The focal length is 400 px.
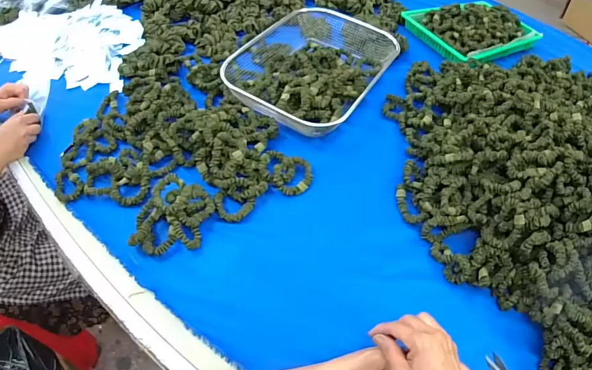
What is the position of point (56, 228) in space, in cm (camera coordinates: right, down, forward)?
(-39.4, 8.0, 56.5)

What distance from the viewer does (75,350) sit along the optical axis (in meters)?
0.994

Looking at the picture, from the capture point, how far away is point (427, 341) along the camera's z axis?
375 millimetres

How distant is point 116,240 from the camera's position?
564 mm

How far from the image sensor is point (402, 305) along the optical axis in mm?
516

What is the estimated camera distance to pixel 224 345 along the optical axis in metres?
0.472

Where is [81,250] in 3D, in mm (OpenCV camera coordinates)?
(-333, 107, 547)

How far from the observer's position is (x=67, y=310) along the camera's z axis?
888 mm

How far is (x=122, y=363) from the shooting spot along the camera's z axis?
1149 mm

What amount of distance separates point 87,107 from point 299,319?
2.156 feet

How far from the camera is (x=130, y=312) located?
1.615 feet

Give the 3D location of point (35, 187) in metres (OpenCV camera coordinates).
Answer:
(-0.485, 0.015, 0.623)

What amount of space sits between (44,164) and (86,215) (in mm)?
186

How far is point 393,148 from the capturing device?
27.72 inches
